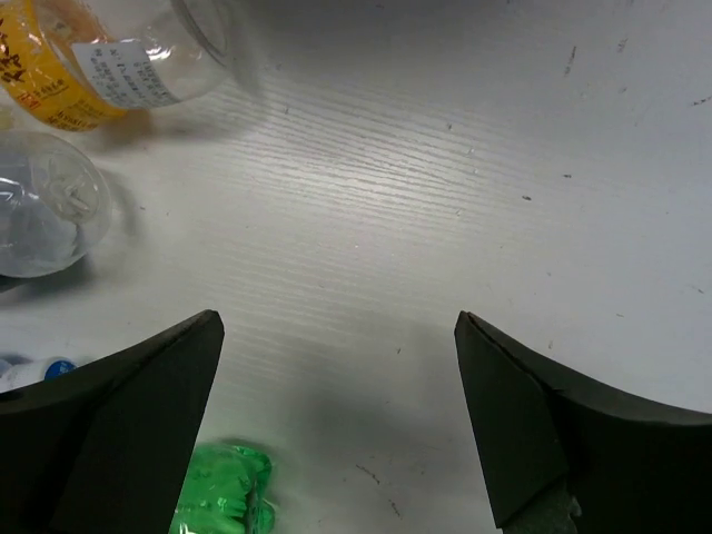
The depth of the spot at pixel (622, 130) is 20.7 centimetres.
The camera is separated from the spot at pixel (63, 375) by 9.1 centimetres.
From the camera, the spot at pixel (204, 486) is more distant than the spot at pixel (536, 494) by 9.8 centimetres.
In the real scene, the spot at pixel (63, 375) and the spot at pixel (204, 486) are separated by 11.4 centimetres, point to point.
The spot at pixel (81, 283) sits 23.0 centimetres from the camera.
In camera coordinates, the spot at pixel (391, 41) has a depth of 21.2 centimetres.
